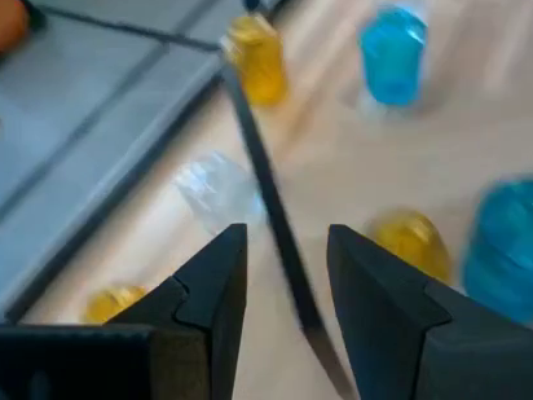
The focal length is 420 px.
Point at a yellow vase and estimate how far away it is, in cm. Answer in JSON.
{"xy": [402, 232], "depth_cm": 22.6}
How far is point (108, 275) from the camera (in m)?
0.438
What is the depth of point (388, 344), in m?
0.071
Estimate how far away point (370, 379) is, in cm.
7.9
